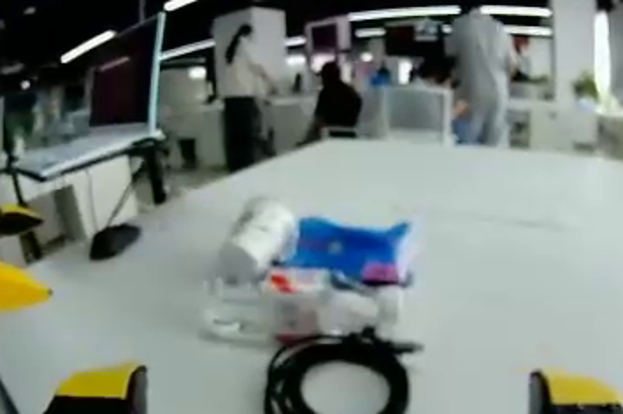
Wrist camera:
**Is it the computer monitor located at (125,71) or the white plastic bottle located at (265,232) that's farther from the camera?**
the computer monitor

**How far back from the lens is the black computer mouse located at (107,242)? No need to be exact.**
48 cm

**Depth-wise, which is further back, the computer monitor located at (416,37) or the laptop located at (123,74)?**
the computer monitor

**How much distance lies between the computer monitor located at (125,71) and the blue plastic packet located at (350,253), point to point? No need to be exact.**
65 cm

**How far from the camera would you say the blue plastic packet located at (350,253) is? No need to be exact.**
39 cm

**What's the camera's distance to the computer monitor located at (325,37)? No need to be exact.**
345 cm

